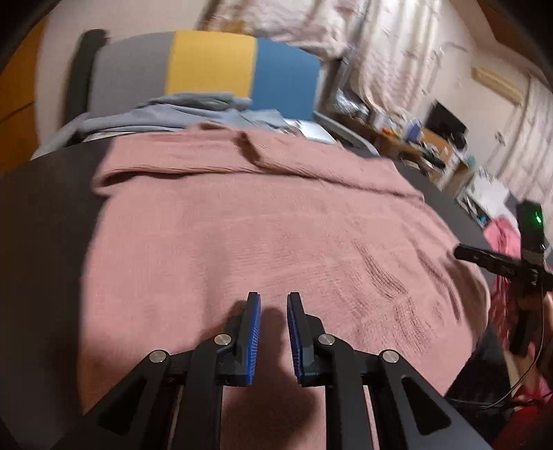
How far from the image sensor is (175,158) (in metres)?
0.225

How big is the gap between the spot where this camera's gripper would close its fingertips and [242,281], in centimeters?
2.5

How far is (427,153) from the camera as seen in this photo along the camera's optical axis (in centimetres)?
133.7

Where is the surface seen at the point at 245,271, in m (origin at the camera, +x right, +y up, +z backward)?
(-0.020, -0.023, -0.151)

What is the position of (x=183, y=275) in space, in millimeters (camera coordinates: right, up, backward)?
(-61, -24, -136)

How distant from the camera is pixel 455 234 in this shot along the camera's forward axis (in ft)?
1.136

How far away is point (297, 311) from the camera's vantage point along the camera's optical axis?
97mm

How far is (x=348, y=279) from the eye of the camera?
0.168 meters

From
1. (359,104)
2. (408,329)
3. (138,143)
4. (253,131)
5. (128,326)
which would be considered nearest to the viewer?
(128,326)

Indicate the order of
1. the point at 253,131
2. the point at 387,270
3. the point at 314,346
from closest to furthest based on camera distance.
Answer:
the point at 314,346 < the point at 387,270 < the point at 253,131

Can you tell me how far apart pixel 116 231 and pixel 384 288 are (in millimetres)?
238

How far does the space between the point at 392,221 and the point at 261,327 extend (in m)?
0.236

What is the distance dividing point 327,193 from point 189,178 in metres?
0.169

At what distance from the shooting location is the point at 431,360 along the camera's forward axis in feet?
0.399

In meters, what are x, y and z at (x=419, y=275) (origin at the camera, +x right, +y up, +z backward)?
(0.162, -0.039, -0.193)

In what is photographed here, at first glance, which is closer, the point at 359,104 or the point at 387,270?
the point at 387,270

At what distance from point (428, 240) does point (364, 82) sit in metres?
1.360

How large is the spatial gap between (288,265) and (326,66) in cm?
150.9

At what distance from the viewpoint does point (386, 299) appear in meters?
0.160

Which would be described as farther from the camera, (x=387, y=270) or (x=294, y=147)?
(x=294, y=147)

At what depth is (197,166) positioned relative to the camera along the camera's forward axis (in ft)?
0.740

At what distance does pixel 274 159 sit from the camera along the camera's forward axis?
0.263 meters

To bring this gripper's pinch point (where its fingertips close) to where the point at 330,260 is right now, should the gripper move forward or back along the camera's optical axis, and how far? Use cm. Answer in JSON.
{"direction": "forward", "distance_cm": 4.9}

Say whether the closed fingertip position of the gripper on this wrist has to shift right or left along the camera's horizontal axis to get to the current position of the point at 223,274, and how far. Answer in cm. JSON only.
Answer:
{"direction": "left", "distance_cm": 3.4}

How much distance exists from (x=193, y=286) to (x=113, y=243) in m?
0.080

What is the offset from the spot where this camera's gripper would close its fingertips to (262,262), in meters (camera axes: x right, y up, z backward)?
(-0.008, 0.018, -0.030)

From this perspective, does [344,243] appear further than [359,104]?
No
